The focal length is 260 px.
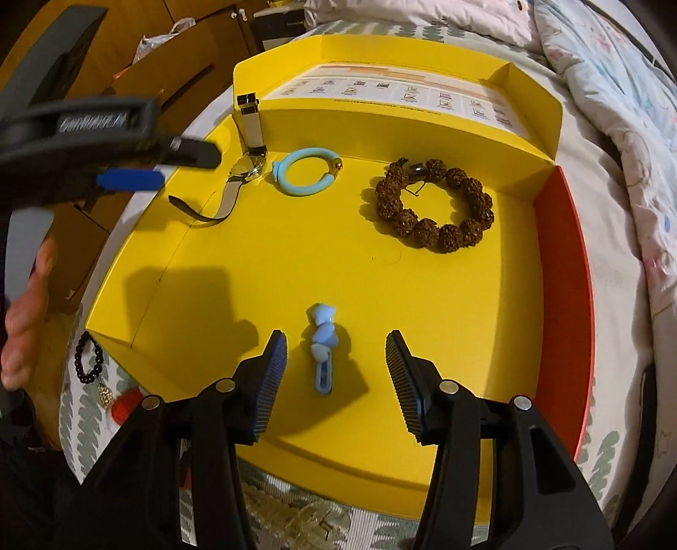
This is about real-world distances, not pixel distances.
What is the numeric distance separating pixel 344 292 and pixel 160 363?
0.518 ft

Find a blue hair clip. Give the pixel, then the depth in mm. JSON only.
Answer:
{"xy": [323, 351], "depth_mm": 146}

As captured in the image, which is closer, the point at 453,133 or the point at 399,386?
the point at 399,386

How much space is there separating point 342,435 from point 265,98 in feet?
1.044

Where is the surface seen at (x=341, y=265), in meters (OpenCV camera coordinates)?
(0.005, -0.005, 0.184)

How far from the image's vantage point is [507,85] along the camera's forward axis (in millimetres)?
253

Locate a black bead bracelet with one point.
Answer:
(89, 358)

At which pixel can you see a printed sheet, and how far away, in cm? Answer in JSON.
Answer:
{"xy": [402, 91], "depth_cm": 22.2}

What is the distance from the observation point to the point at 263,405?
0.244 ft

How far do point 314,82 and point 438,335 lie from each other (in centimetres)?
30.1

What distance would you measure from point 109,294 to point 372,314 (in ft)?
0.679

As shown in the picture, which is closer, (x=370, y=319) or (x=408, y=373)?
(x=408, y=373)

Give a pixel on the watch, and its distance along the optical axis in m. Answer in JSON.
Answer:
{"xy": [248, 167], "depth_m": 0.244}

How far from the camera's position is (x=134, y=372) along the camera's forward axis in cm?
12.1

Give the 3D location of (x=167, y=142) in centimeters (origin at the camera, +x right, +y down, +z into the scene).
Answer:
(-8.0, -6.2, 9.5)

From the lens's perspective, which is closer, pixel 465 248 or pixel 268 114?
pixel 465 248

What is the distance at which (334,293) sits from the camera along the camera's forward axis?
6.86 inches

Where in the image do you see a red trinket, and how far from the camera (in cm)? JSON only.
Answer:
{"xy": [127, 404], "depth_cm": 14.7}

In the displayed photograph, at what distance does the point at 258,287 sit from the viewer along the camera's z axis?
0.186m

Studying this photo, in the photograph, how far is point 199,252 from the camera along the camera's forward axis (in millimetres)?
211

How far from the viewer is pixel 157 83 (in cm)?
57.0

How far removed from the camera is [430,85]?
0.781 feet
